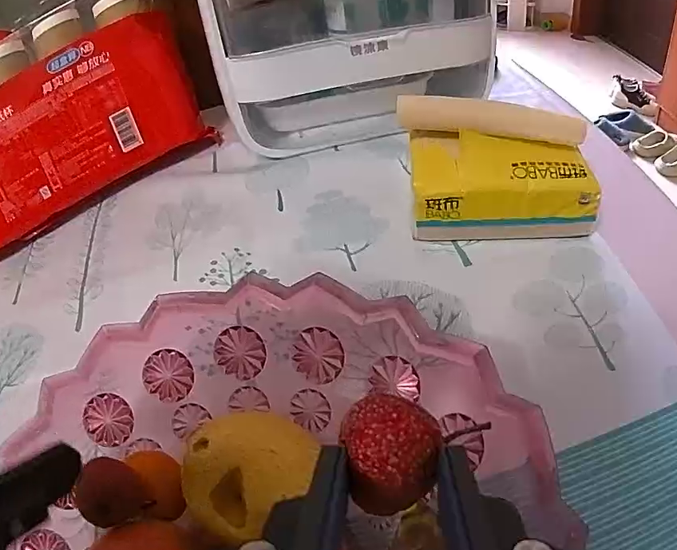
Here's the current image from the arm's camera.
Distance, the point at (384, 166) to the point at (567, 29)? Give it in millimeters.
3023 mm
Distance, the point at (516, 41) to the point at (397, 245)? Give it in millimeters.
2742 mm
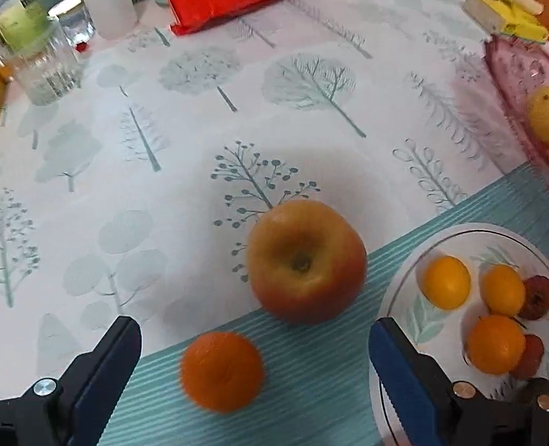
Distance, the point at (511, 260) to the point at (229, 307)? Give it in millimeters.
219 mm
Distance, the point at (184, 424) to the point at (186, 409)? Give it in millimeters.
10 mm
